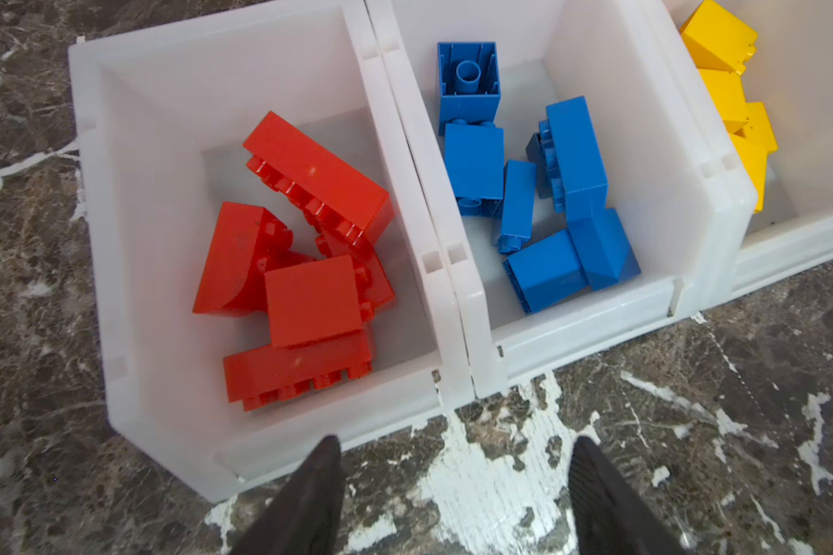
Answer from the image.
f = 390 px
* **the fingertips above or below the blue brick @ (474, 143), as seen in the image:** below
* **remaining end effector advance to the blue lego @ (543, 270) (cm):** 11.8
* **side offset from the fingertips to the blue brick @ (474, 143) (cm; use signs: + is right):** 1.3
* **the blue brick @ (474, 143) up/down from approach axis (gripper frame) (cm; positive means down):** -3.7
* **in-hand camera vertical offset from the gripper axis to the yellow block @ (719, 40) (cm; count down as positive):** -8.2
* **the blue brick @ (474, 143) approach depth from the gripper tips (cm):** 14.4
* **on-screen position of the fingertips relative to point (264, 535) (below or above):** above
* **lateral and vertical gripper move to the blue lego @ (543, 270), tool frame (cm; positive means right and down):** (5.0, 2.2)
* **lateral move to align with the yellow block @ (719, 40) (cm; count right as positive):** 16.3
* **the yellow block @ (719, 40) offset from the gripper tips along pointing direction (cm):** 19.5
